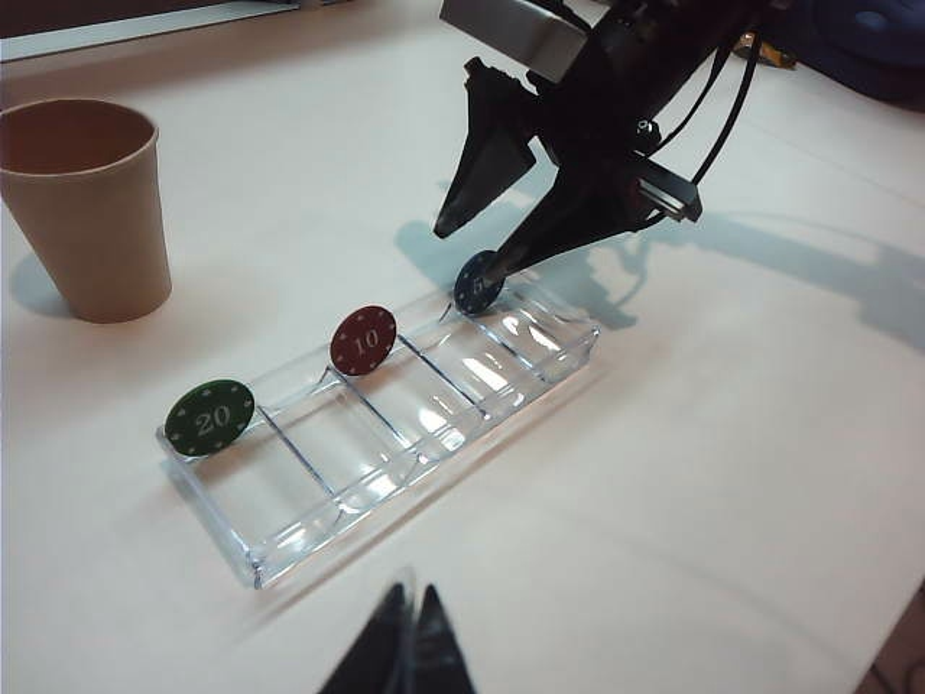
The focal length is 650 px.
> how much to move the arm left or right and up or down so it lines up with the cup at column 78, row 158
left 7.5 inches / up 0.1 inches
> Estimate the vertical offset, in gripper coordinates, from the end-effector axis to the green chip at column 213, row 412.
down 3.0 inches
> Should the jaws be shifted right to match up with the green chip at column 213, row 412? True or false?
false
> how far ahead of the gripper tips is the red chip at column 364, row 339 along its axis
about 8.4 inches
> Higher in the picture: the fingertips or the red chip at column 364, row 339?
the red chip at column 364, row 339
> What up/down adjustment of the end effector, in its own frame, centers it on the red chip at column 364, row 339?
down 2.7 inches
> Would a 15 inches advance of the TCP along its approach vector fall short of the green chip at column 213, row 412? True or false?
false
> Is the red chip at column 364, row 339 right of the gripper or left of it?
left
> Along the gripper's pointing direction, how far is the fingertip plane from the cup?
about 10.4 inches
